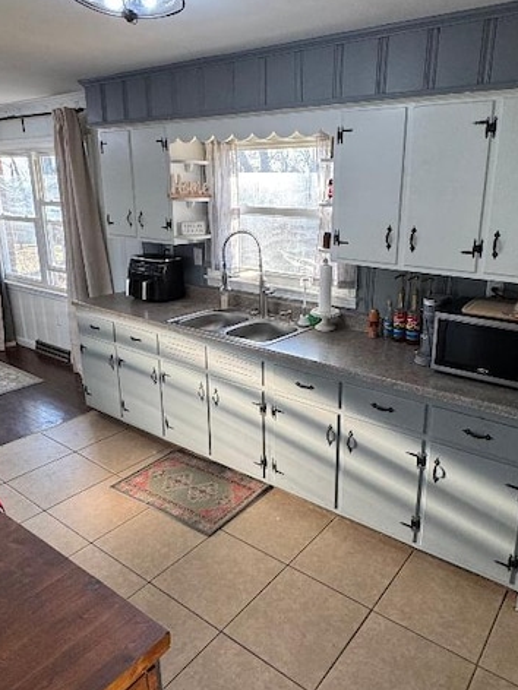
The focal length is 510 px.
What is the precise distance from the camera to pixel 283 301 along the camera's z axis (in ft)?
11.0

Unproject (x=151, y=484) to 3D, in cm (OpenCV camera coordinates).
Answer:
(-61, 83, 311)

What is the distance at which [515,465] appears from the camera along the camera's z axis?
195 centimetres

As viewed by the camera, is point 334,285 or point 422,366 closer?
point 422,366

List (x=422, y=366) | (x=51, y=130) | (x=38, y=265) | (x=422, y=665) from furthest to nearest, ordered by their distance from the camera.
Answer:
1. (x=38, y=265)
2. (x=51, y=130)
3. (x=422, y=366)
4. (x=422, y=665)

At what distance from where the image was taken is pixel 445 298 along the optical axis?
229 centimetres

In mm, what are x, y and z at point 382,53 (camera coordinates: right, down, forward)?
(586, -1357, 2268)

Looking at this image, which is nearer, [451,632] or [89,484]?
[451,632]

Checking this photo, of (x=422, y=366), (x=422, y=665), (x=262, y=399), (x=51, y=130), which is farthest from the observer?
(x=51, y=130)

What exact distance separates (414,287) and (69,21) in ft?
6.75

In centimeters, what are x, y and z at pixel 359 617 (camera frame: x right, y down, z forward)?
(43, 114, 210)

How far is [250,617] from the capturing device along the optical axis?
2.14 metres

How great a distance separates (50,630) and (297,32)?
2.52 meters

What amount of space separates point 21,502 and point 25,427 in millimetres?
1022

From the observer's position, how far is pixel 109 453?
3.50 meters

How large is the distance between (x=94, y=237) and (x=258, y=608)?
10.5 feet

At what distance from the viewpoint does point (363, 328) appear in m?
2.89

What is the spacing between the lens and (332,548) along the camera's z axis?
251cm

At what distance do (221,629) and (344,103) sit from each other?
2.43m

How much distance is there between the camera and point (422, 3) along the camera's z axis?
1.94m

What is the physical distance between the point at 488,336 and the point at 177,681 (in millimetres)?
1780

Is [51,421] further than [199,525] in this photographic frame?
Yes

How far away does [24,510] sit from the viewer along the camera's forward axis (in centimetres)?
296
